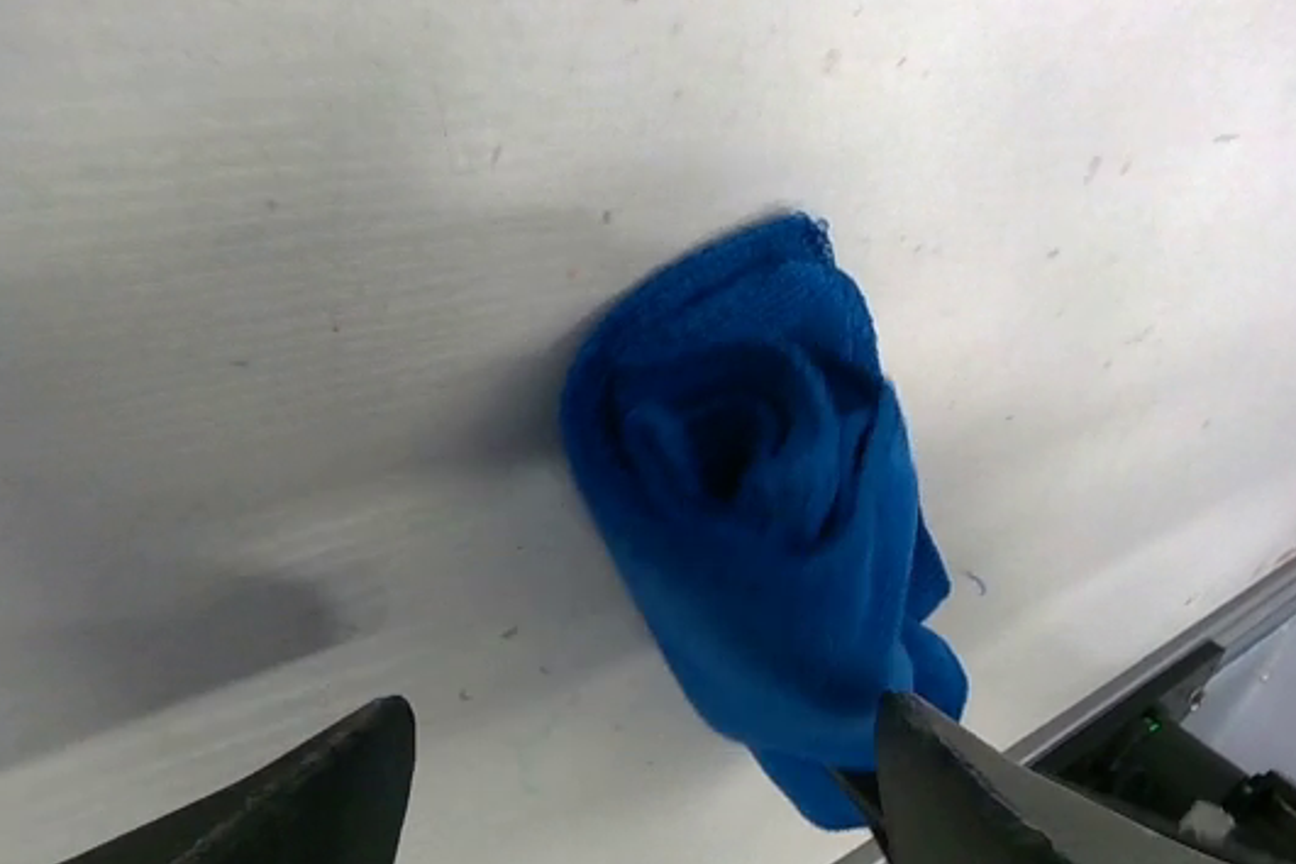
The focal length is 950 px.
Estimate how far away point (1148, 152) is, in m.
0.235
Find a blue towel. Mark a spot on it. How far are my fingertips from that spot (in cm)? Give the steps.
Where the fingertips would meet: pixel (646, 702), depth ≈ 14.8 cm
Blue towel: pixel (728, 413), depth ≈ 16.3 cm
Forward = object depth − fingertip depth = 16.3 − 14.8 = 1.5 cm
Right of the fingertips ≈ 1.3 cm
Down from the fingertips ≈ -4.7 cm
Straight-line distance = √(forward² + right² + down²) = √(1.5² + 1.3² + (-4.7)²) = 5.1 cm
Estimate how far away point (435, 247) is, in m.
0.132
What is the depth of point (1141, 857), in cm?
8.4
